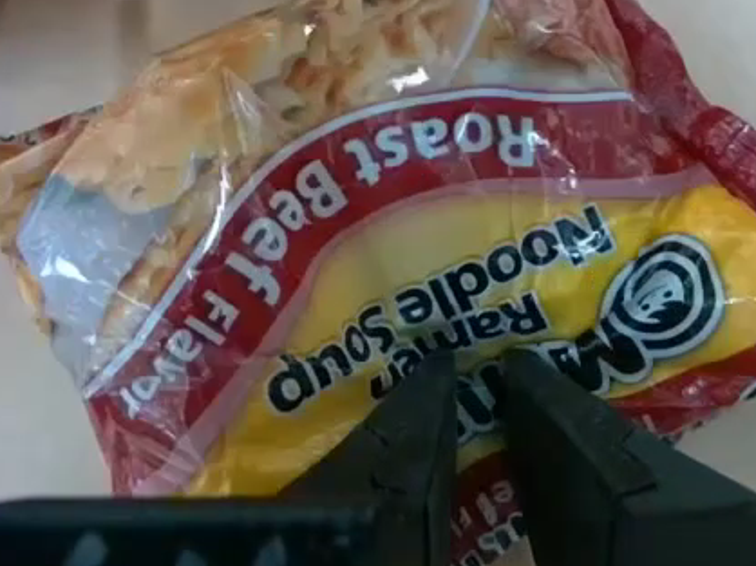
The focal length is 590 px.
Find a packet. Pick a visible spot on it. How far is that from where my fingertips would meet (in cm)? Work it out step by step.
Where the fingertips would meet: pixel (480, 375), depth ~ 11.0 cm
Packet: pixel (427, 167), depth ~ 9.3 cm
Ahead = object depth - fingertip depth = 9.3 - 11.0 = -1.7 cm
Right of the fingertips ~ -1.0 cm
Down from the fingertips ~ -3.6 cm
Straight-line distance = sqrt(ahead**2 + right**2 + down**2) = sqrt((-1.7)**2 + (-1.0)**2 + (-3.6)**2) = 4.1 cm
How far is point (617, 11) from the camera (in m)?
0.110
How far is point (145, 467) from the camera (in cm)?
9.3
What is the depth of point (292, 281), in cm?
9.3
